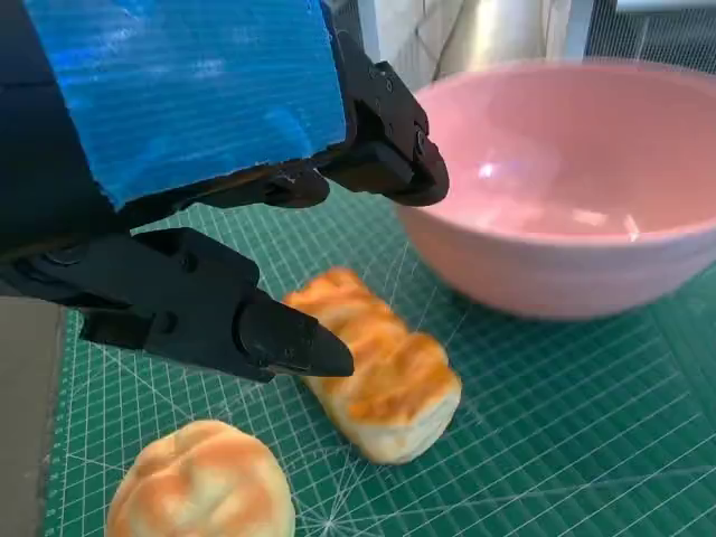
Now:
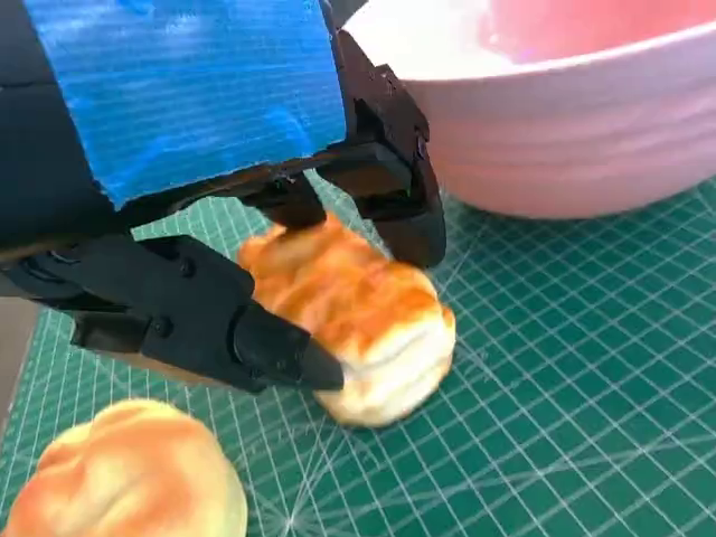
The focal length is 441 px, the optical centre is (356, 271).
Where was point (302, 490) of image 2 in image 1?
[337, 500]
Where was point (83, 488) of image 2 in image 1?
[190, 490]
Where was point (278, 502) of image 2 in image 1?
[317, 509]
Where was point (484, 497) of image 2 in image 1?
[478, 512]
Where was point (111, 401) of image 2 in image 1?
[155, 412]
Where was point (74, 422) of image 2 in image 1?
[122, 428]
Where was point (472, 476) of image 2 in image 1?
[469, 496]
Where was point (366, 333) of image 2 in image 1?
[404, 386]
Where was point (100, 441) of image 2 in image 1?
[197, 453]
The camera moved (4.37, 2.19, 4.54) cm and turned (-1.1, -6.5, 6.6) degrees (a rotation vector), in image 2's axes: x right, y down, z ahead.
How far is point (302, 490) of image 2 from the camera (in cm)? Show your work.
Match in image 1: (337, 500)
Lens distortion: small
With the camera's turn undone = (337, 500) rotated by (1.1, 6.5, -6.6) degrees = (413, 488)
Shift in x = 413 - 302 = 111 px
Pixels from centre = 413 - 356 = 57 px
Depth = (focal length * move right - pixels from centre * move ahead) / shift = (441 * 4.37 - 57 * 4.54) / 111 = (1927.17 - 258.78) / 111 = 1668.39 / 111 = 15.0 cm
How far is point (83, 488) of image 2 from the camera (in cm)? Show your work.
Match in image 1: (190, 490)
Lens distortion: small
With the camera's turn undone = (190, 490) rotated by (1.1, 6.5, -6.6) degrees = (270, 487)
Shift in x = 270 - 83 = 187 px
Pixels from centre = 270 - 356 = -86 px
Depth = (focal length * move right - pixels from centre * move ahead) / shift = (441 * 4.37 - (-86) * 4.54) / 187 = (1927.17 - (-390.44)) / 187 = 2317.61 / 187 = 12.4 cm
